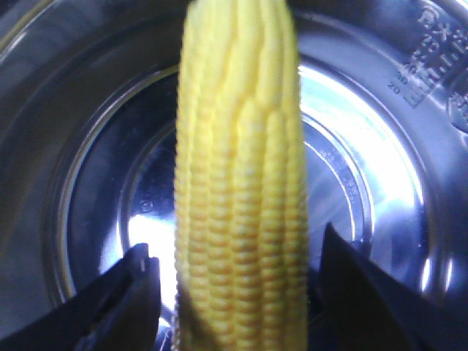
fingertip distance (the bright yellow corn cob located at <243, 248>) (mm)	17
